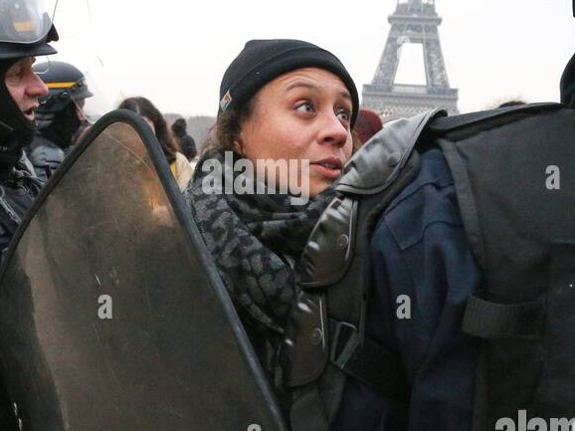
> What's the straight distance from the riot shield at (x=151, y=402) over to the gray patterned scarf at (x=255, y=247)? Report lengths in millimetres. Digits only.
346
